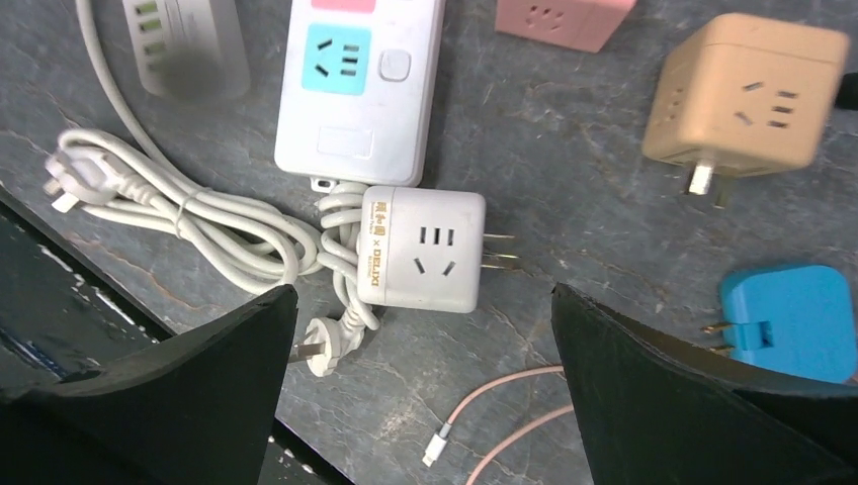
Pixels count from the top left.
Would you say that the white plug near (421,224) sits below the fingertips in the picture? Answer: No
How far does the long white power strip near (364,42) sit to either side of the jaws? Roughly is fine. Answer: Left: 3 centimetres
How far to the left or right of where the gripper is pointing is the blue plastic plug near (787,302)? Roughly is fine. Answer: Right: 19 centimetres
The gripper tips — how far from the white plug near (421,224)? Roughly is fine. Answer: Roughly 6 centimetres
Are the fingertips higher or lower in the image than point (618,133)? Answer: Lower
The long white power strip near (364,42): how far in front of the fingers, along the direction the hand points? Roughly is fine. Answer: Roughly 14 centimetres
